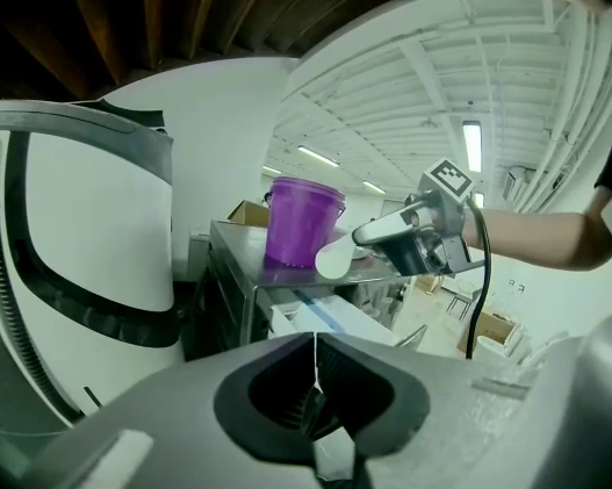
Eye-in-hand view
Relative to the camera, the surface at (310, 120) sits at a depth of 105.7 inches.
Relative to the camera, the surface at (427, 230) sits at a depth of 7.8 inches.
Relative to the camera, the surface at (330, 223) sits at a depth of 14.3 inches.
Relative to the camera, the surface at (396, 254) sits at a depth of 9.3 inches.
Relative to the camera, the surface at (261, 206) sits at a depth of 47.6 inches.
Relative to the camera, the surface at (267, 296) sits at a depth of 9.7 inches.
